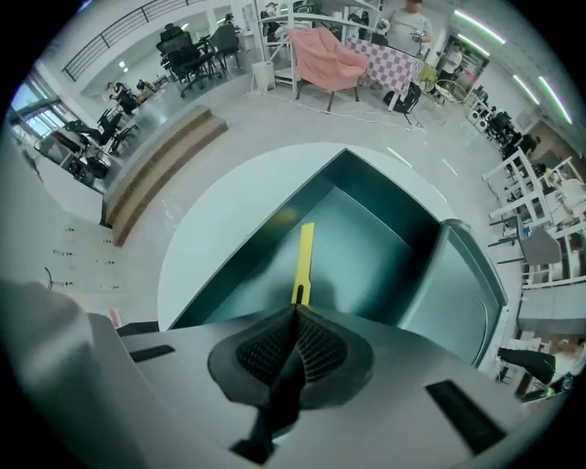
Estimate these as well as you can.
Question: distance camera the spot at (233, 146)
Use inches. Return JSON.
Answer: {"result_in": 47.8}

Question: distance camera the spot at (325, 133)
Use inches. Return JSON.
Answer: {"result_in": 48.2}

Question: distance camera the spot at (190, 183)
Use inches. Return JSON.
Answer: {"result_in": 43.6}

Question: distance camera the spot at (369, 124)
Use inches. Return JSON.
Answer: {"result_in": 50.3}

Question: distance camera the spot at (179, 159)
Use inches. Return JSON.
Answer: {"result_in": 43.5}

